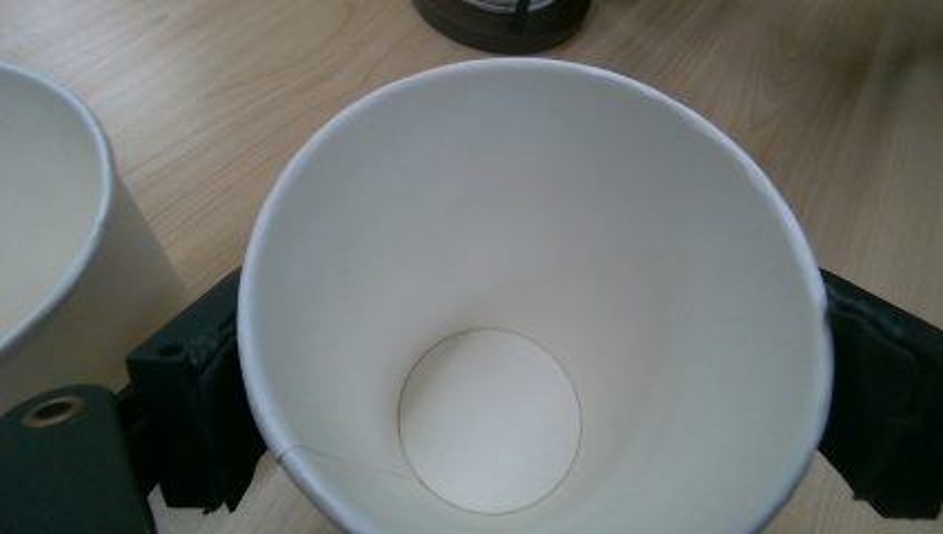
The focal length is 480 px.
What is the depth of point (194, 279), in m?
0.179
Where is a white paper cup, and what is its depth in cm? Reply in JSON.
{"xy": [534, 343], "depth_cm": 15.1}
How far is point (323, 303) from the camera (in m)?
0.090
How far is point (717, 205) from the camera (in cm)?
8.6
